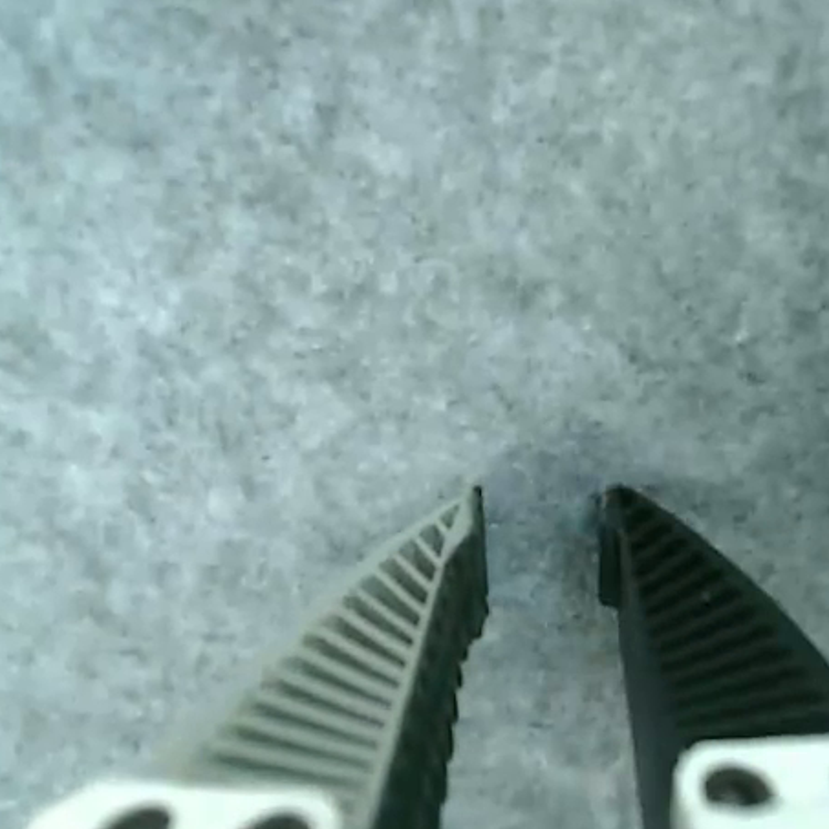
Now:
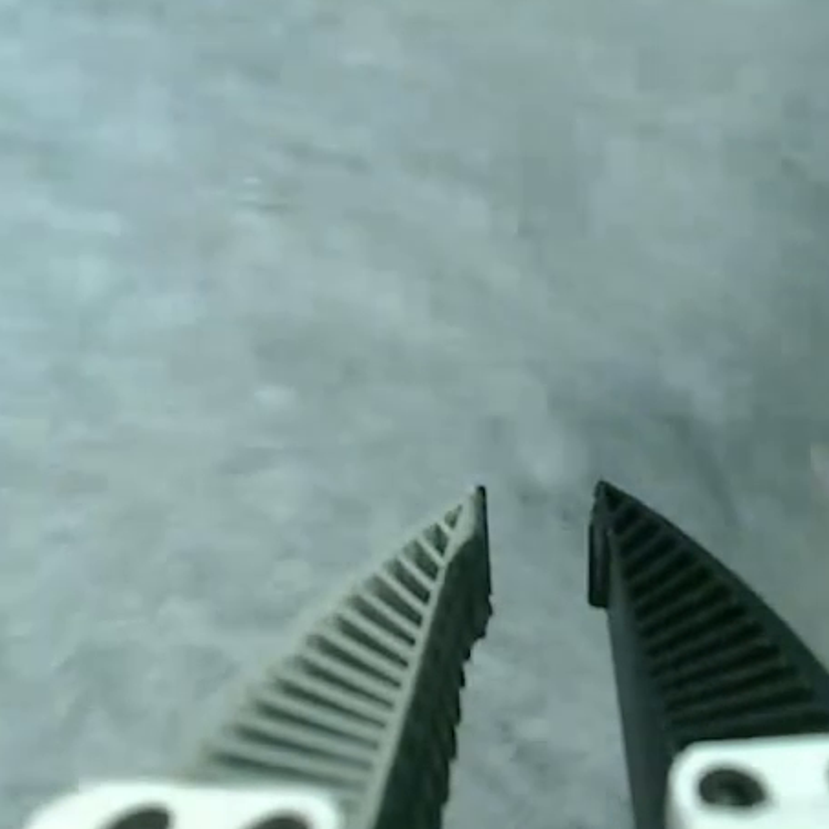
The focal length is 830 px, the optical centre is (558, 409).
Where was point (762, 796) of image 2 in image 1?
on the gripper
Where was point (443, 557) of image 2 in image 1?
on the gripper
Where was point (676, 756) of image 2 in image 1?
on the gripper
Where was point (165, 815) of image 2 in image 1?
on the gripper
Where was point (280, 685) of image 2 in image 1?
on the gripper
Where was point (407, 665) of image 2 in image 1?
on the gripper
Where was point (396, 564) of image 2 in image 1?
on the gripper
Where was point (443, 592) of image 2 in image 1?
on the gripper
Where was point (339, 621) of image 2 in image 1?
on the gripper
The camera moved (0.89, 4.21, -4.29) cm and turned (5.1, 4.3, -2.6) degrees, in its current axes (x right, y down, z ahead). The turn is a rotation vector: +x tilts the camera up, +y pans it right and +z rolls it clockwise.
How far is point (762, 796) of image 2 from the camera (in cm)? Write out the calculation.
Match in image 1: it moves with the camera, so can't triangulate
Depth by eye ≈ 7.7 cm
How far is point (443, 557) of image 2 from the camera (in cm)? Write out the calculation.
Match in image 1: it moves with the camera, so can't triangulate
Depth by eye ≈ 11.0 cm
